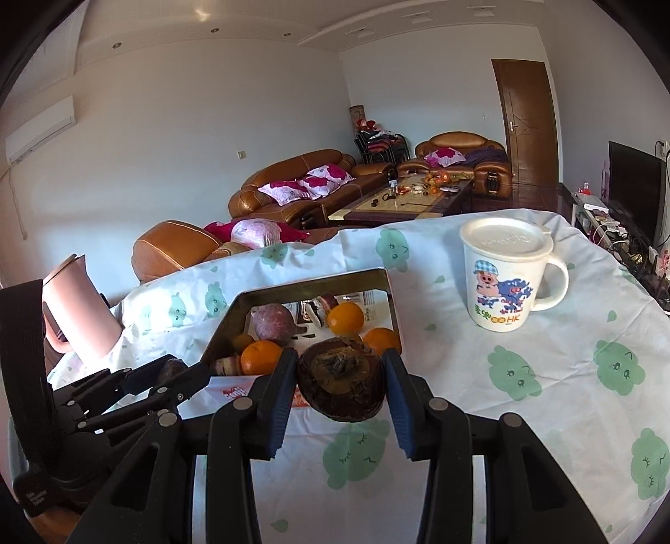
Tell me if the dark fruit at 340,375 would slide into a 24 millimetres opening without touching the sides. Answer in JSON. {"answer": false}
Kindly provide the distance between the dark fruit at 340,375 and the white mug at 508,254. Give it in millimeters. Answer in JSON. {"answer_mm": 175}
